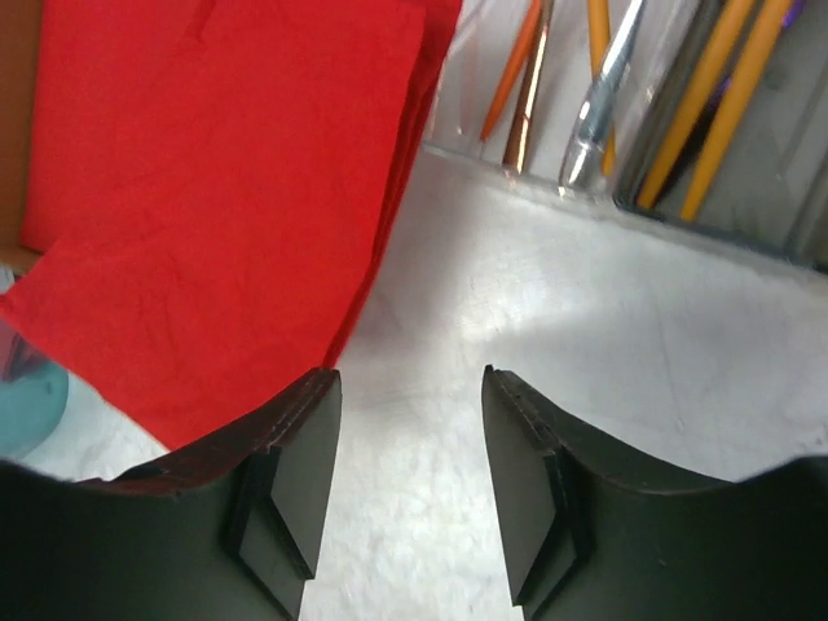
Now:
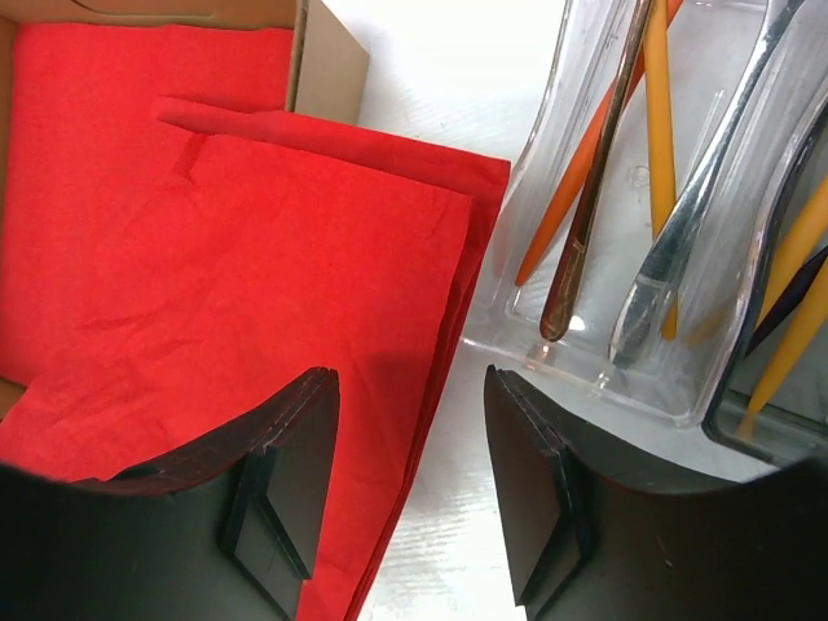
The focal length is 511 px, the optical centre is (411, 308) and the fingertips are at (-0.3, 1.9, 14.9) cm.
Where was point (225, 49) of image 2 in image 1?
out of view
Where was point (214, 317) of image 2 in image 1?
[218, 164]
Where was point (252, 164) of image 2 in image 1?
[253, 14]
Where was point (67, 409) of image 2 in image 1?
[91, 252]
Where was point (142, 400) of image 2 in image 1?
[156, 239]
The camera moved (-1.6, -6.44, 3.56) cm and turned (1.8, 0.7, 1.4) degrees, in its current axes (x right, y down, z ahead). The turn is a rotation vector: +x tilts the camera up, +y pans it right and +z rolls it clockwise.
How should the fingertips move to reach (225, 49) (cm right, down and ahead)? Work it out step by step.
Same point in image 1: out of view, so can't triangulate
Estimated depth ≈ 23.1 cm
Right of the camera ≈ -8.5 cm
Down from the camera ≈ -11.9 cm
Offset = (right, down, depth) - fingertips = (-8.5, -11.9, 23.1) - (-0.3, 1.9, 14.9) = (-8.2, -13.8, 8.2) cm
Between the fingers? no
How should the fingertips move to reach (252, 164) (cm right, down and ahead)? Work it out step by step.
Same point in image 1: (253, 14)
Lens distortion: small
Corrected for the turn = (253, 14) rotated by (-1.8, -0.7, -1.4) degrees = (242, 38)
Parallax in y = 38 - 164 = -126 px
Pixels from centre = 38 - 308 = -270 px
Depth = (focal length × move down - pixels from centre × move ahead) / parallax = (511 × (-6.44) - (-270) × 3.56) / (-126) = (-3290.84 - (-961.2)) / (-126) = -2329.64 / (-126) = 18.5 cm
Right of the camera = (x - centre x) × depth / focal length = (252 - 411) × 18.5 / 511 = -5.8 cm
Down from the camera = (y - centre y) × depth / focal length = (164 - 308) × 18.5 / 511 = -5.2 cm
Offset = (right, down, depth) - fingertips = (-5.8, -5.2, 18.5) - (-0.3, 1.9, 14.9) = (-5.5, -7.1, 3.6) cm
Between the fingers? no
